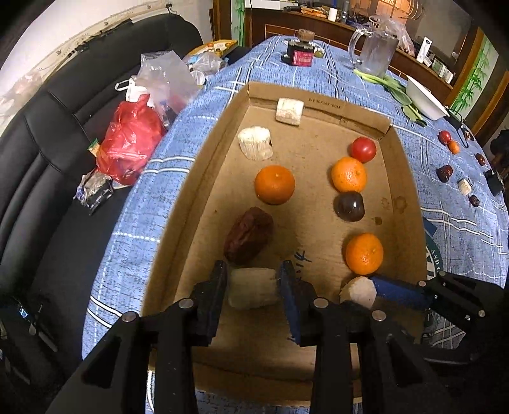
Operator: Suppose a sheet of paper hides the photo's left half. Would most of the red tomato at (363,148) be hidden?
Robot: no
Operator: To check whether a tray fits between them, you run a ruler from the red tomato at (363,148) toward the orange fruit at (274,182). Which way in the picture does it point, right or left?
Robot: left
